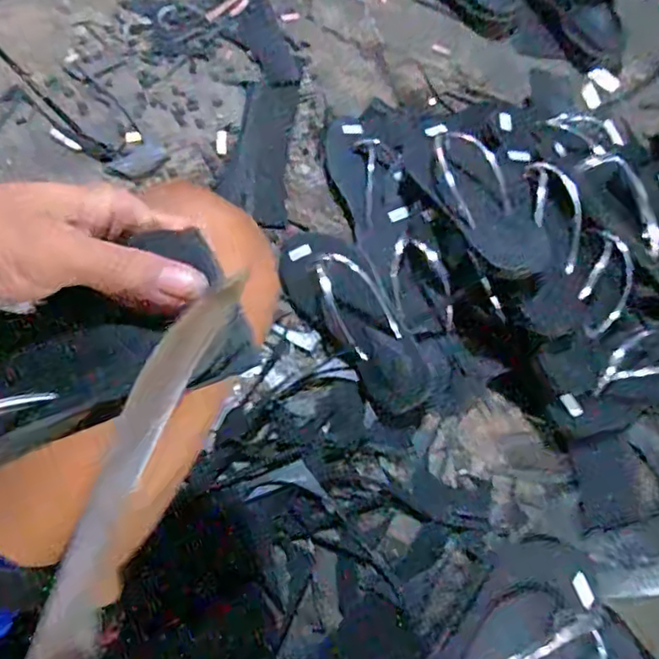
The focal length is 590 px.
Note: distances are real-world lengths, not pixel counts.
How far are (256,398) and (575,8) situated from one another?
76.1cm

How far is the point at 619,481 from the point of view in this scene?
629 millimetres

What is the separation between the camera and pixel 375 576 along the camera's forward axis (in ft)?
1.88

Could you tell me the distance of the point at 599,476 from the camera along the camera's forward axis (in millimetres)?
633

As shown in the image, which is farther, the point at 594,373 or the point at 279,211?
the point at 279,211

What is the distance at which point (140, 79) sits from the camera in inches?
31.10

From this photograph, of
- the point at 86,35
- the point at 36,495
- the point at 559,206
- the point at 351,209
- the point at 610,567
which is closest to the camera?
the point at 36,495

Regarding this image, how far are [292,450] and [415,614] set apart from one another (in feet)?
0.65

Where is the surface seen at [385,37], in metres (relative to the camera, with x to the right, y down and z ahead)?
(0.082, -0.431, 0.890)

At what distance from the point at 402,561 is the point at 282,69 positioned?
66.4cm

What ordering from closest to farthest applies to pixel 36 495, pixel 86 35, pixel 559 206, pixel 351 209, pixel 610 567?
pixel 36 495 → pixel 610 567 → pixel 559 206 → pixel 351 209 → pixel 86 35

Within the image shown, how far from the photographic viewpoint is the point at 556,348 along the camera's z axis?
66.5cm

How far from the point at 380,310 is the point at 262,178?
9.66 inches

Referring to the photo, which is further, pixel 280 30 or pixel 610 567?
pixel 280 30

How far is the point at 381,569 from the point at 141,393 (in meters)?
0.44

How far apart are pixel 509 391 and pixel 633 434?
0.14 meters

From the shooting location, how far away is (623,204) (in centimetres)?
71.8

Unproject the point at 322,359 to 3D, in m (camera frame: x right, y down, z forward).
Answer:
(-0.008, 0.035, 0.674)

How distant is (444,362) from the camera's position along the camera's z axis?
2.214 feet

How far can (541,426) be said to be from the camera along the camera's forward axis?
65.8 cm

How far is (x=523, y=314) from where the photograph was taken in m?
0.67

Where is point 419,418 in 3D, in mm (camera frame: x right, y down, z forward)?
(100, 100, 656)

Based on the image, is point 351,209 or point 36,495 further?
point 351,209
